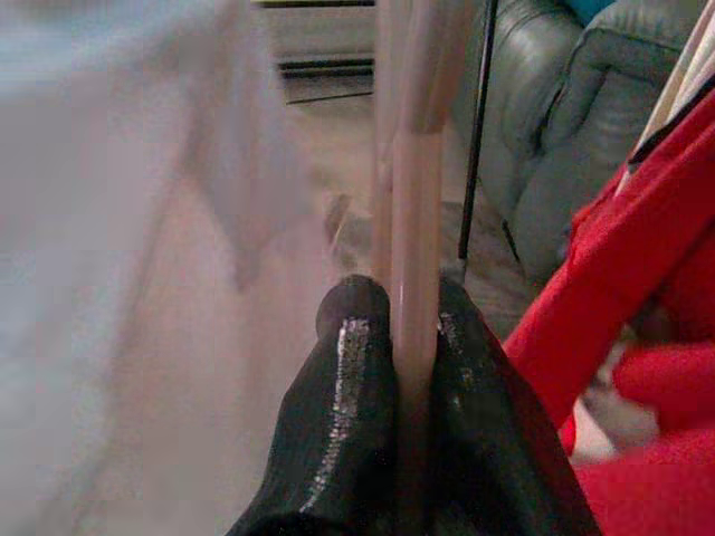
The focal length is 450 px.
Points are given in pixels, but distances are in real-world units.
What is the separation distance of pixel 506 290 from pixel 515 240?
4.23 inches

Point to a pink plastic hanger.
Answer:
(412,190)

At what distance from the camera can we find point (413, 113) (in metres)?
0.061

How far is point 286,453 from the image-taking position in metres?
0.056

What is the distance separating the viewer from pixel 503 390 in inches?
2.36

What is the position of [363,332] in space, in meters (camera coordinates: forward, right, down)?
(0.066, 0.001, 0.010)

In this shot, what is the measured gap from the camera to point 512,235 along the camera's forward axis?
92.9 cm

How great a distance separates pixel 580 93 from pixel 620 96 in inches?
2.85

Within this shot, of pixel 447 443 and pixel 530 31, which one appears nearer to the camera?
pixel 447 443

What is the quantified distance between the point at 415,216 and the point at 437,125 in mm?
13

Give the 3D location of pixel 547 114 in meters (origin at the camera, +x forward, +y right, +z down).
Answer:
(0.768, 0.325, -0.254)

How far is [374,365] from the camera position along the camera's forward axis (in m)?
0.062

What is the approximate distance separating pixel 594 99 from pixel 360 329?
759 mm

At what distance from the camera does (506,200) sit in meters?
0.916

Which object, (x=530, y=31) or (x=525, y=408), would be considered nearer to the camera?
(x=525, y=408)

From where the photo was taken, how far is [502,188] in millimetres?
915

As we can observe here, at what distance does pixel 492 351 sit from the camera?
0.065 m
